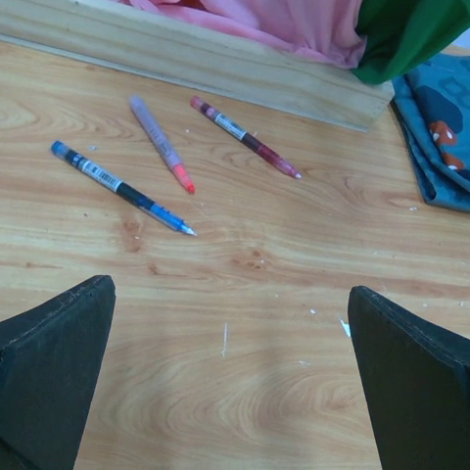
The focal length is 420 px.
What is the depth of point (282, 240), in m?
0.330
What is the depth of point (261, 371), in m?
0.267
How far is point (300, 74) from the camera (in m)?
0.383
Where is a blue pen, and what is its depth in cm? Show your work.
Position in the image: (62, 151)
Opposite edges: (52, 145), (195, 235)
Apparent size = √((195 - 52)² + (235 - 145)²) = 169 px
Actual size ≈ 12.2 cm
Depth = focal length · actual size / apparent size = 420 · 12.2 / 169 = 30.3 cm
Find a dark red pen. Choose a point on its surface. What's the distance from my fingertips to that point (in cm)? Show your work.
Where the fingertips would meet: pixel (230, 292), depth ≈ 14.9 cm
Dark red pen: pixel (211, 113), depth ≈ 37.3 cm
Ahead = object depth - fingertip depth = 37.3 - 14.9 = 22.4 cm
Right of the fingertips ≈ -1.8 cm
Down from the fingertips ≈ -13.0 cm
Distance = √(ahead² + right² + down²) = √(22.4² + (-1.8)² + (-13.0)²) = 26.0 cm
